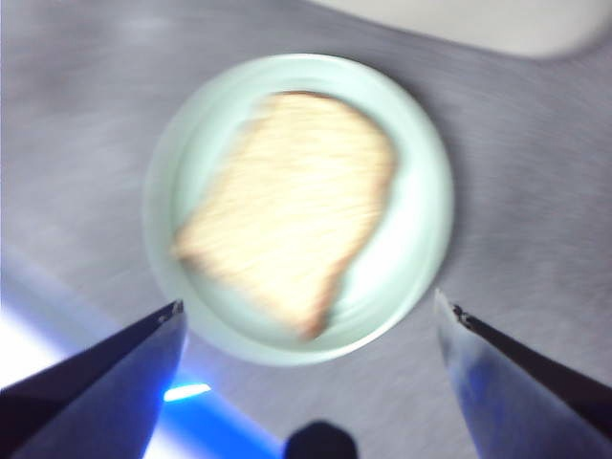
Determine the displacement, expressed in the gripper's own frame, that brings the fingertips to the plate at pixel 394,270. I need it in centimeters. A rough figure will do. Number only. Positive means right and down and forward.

(5, 5, 13)

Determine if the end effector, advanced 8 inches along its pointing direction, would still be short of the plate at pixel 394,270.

no

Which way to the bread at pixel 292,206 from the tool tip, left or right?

left

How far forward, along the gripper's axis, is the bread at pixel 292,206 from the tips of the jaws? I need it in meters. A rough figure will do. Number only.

0.15

